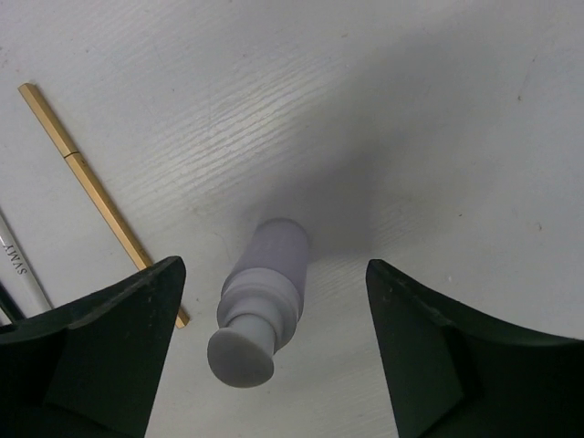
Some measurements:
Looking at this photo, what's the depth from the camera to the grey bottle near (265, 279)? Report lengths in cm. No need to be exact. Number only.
12
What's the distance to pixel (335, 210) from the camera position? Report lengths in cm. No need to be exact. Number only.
19
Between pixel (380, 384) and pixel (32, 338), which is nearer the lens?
pixel (32, 338)
